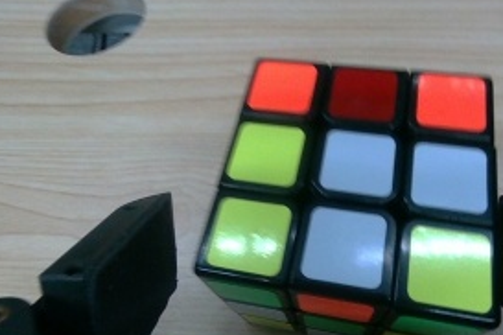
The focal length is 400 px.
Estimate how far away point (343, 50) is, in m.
0.175
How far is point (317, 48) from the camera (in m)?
0.177
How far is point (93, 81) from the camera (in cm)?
17.9
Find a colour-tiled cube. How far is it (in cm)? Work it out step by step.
Location: (347, 258)
Endpoints: (218, 194), (493, 215)
Size in the image = √((493 - 218)² + (215 - 194)²) = 276 px
True size ≈ 5.3 cm
Distance from the camera = focal length · true size / size in the image = 400 · 5.3 / 276 = 7.7 cm
